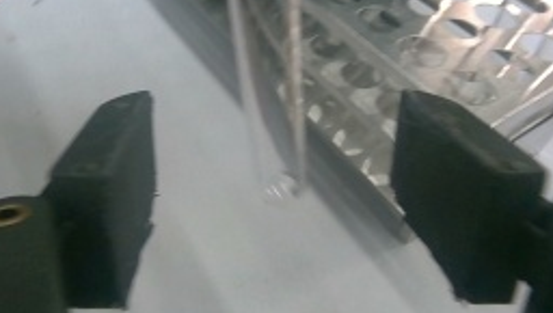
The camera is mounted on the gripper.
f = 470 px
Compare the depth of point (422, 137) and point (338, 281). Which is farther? point (338, 281)
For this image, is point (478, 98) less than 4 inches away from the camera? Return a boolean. false
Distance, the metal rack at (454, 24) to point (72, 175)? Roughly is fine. 7 inches
